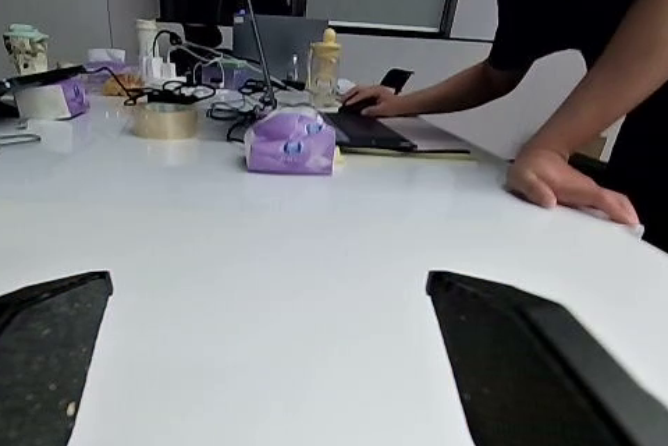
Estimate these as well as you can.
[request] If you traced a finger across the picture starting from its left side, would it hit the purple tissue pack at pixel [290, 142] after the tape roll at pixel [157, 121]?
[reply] Yes
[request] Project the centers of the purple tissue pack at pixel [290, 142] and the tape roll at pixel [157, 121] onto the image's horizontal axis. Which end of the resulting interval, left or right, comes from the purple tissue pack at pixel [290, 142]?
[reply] Right
